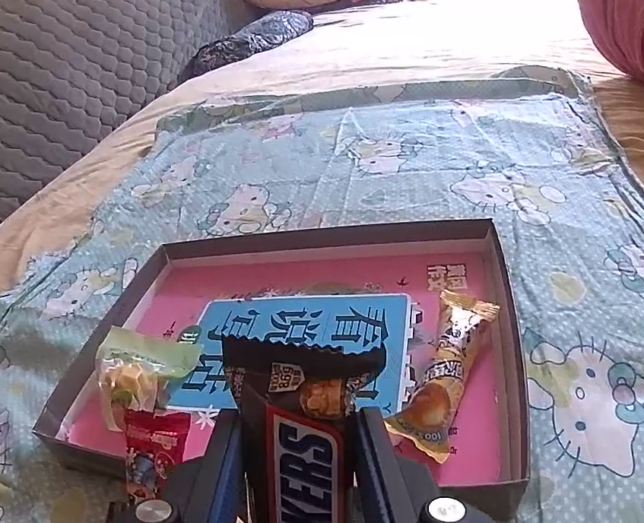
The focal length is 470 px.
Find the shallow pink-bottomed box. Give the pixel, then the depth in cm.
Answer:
(512, 347), 26.2 cm

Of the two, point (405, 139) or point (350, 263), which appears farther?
point (405, 139)

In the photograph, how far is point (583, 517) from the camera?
0.596 feet

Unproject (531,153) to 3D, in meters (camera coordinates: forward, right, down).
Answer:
(0.504, 0.247, -0.131)

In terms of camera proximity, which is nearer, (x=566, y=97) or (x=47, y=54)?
(x=566, y=97)

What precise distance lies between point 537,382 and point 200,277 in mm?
300

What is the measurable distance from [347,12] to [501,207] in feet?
4.765

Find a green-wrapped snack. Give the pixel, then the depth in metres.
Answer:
(136, 369), 0.299 metres

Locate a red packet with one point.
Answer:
[154, 445]

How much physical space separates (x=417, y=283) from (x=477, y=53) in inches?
27.62

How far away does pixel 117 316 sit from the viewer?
0.366 meters

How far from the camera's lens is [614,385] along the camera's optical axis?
251mm

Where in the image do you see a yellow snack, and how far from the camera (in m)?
(448, 378), 0.243 m

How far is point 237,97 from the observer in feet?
2.650

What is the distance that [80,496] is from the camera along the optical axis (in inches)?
9.73

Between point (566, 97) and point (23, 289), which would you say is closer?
point (23, 289)

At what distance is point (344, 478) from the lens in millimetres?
107

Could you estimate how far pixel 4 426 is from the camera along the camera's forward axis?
11.65 inches

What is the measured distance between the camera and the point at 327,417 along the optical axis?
0.109 meters

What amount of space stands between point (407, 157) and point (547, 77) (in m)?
0.332

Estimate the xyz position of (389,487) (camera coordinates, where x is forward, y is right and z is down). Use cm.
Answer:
(8.4, 1.4, 4.4)
